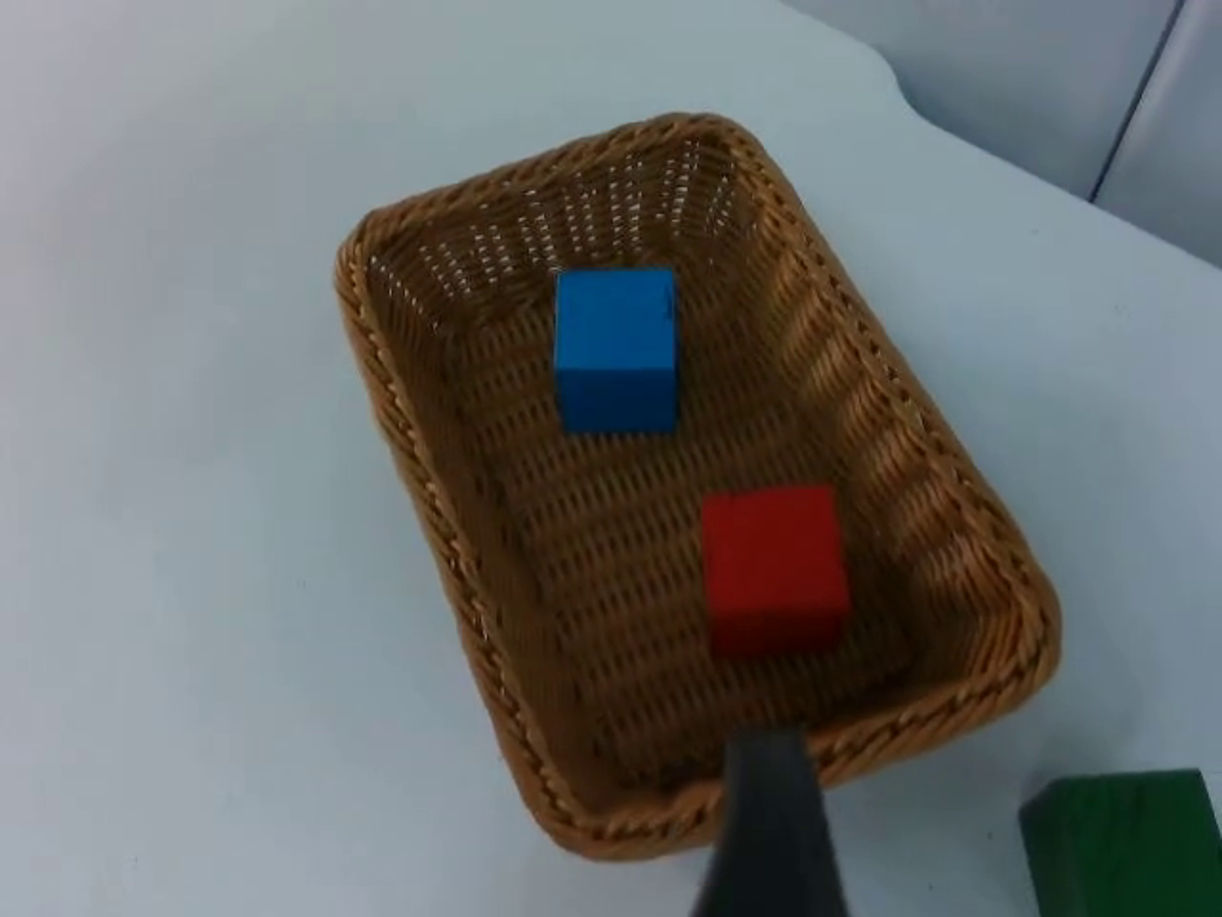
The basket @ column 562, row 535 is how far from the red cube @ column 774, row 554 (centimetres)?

10.2

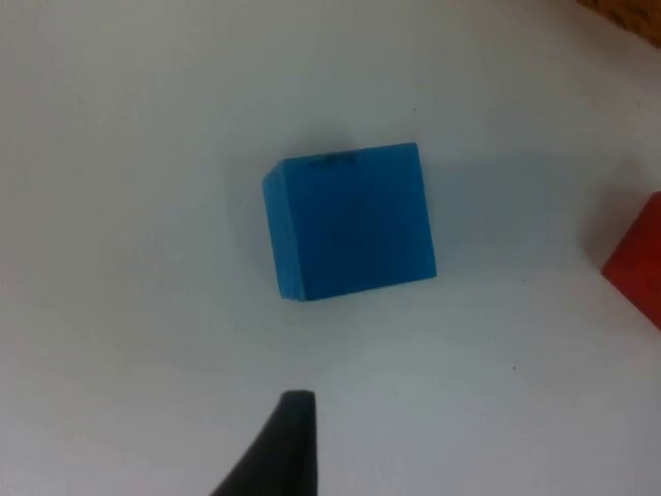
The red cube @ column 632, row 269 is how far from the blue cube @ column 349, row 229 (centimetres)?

14.6

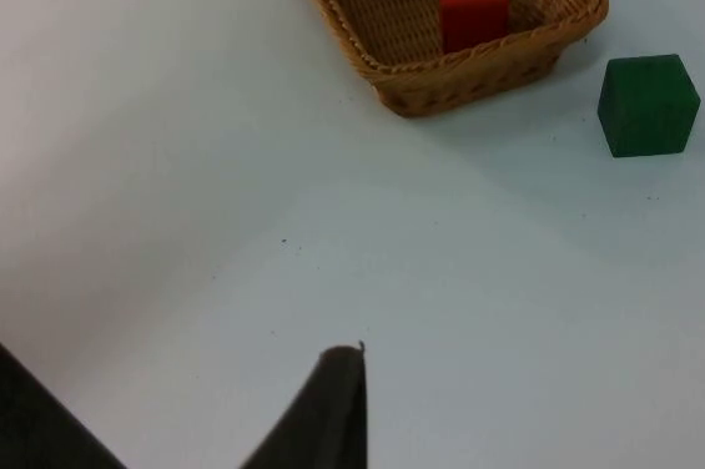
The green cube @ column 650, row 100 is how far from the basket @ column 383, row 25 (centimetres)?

23.4

